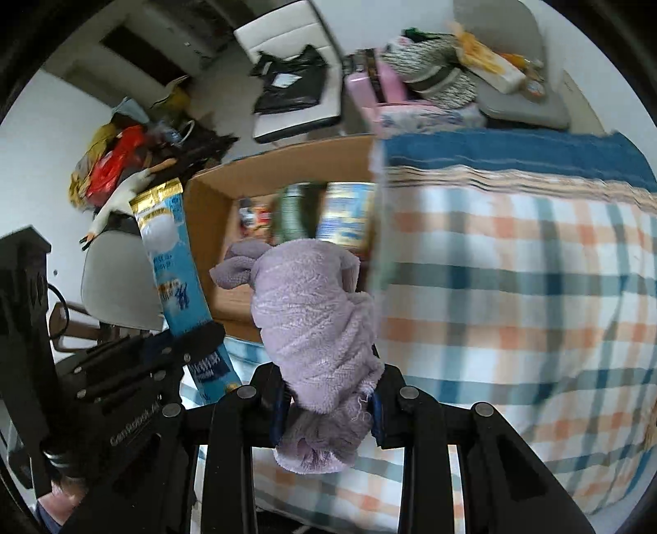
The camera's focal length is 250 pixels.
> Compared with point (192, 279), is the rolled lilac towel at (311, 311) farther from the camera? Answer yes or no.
no
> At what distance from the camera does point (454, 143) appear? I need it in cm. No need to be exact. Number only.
34
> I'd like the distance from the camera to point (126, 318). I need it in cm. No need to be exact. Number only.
83
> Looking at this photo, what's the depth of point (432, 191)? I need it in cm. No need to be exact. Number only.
33
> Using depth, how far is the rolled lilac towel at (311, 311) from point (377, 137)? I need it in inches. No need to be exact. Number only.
11
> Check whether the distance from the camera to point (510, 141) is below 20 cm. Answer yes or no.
no
